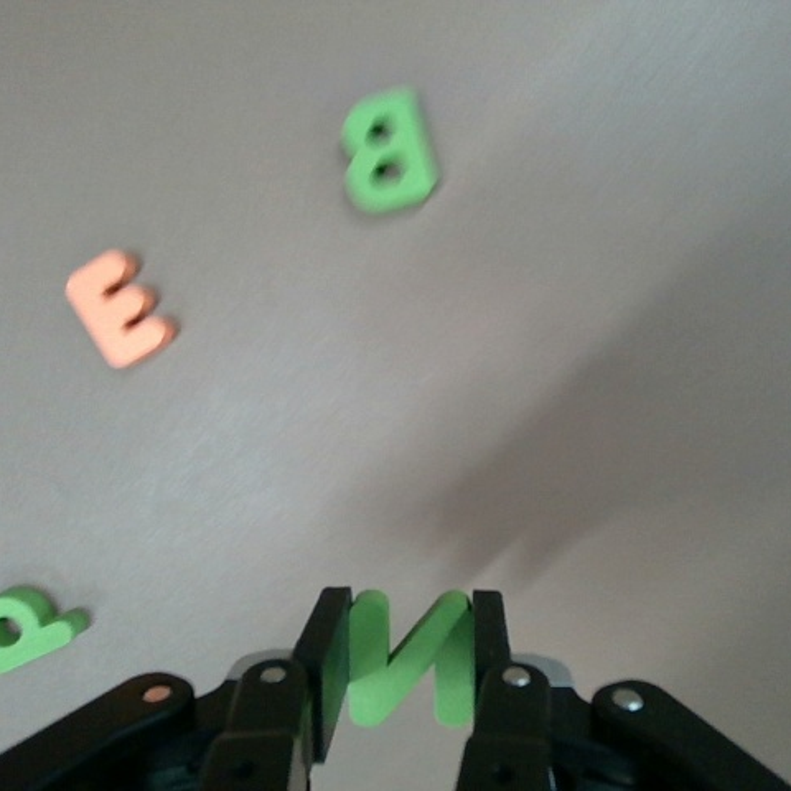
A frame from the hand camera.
Q1. Seen from the camera, does reaching the green letter at 391,173 from its left put the hand between the orange letter at 112,308 and the green letter at 391,173?
A1. yes

Q2. Does a tool sliding straight from the orange letter at 112,308 to the green letter at 391,173 move toward the image's left edge?
A2. no

